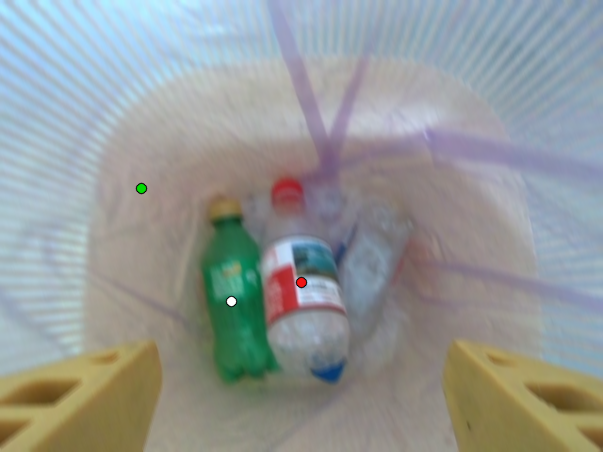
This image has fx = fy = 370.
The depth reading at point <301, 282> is 26.9 cm.
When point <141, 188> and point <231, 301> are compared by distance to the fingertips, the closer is point <141, 188>.
